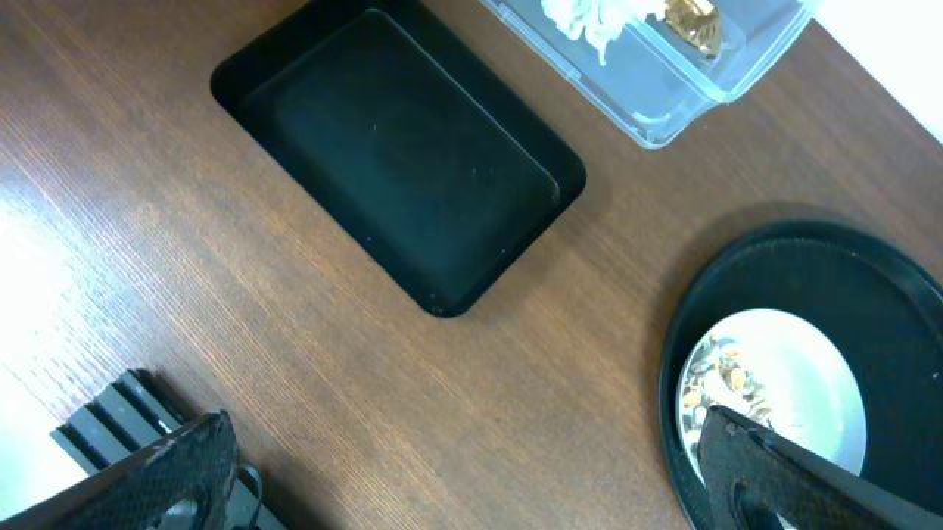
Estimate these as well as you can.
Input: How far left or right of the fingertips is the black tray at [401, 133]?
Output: Left 6.4 cm.
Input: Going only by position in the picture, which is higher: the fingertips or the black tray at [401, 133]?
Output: The black tray at [401, 133].
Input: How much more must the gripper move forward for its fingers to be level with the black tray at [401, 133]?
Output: 36.5 cm.
